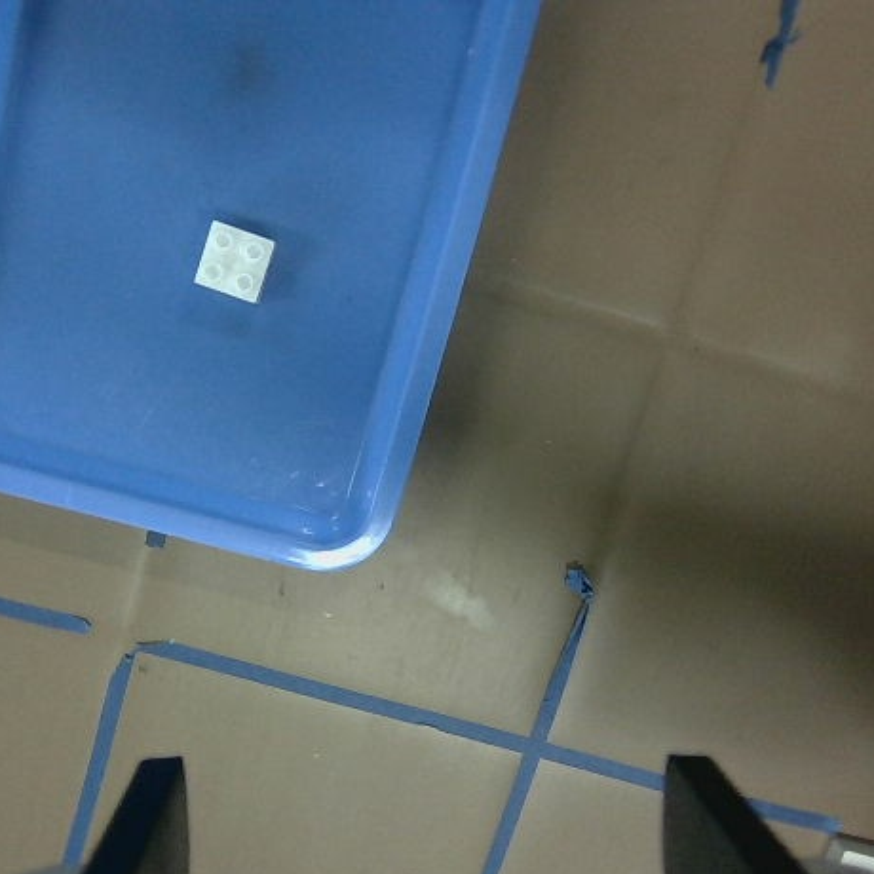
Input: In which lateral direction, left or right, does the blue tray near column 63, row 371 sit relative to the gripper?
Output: Left
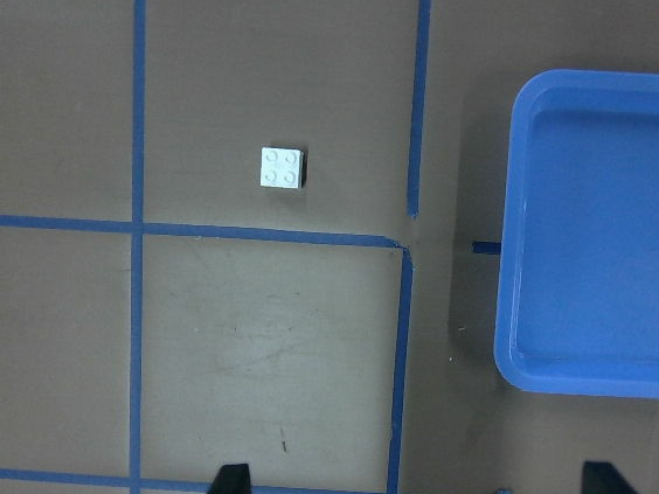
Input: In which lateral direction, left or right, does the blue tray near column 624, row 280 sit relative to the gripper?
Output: Right
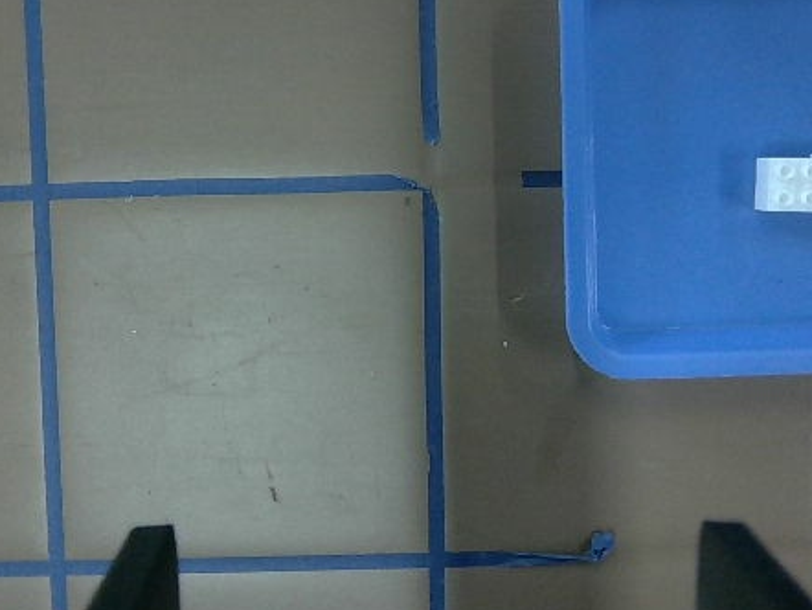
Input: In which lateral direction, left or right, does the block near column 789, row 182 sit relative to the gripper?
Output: Right
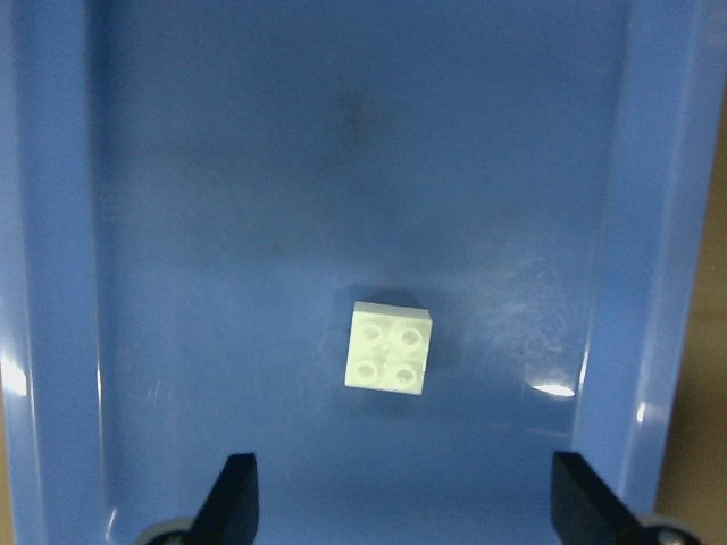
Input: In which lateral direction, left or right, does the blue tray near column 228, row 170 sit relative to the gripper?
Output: Left
